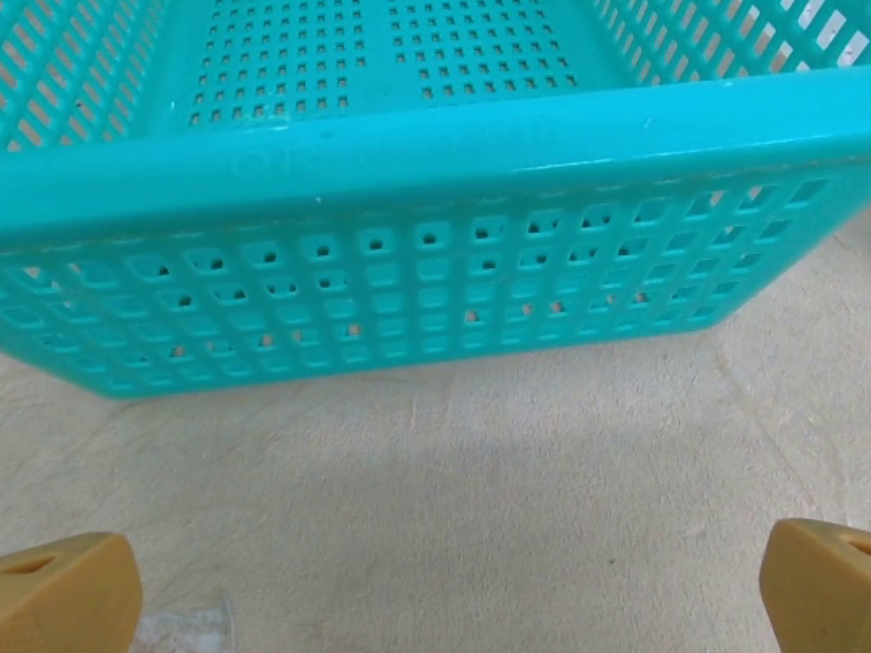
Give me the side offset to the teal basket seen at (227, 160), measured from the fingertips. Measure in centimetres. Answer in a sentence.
Seen from the wrist camera, the teal basket seen at (227, 160) is offset from the fingertips by 2.9 centimetres left.

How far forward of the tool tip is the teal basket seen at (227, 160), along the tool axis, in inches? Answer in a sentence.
Projected onto the approach axis, the distance from the fingertips to the teal basket seen at (227, 160) comes to 0.6 inches.

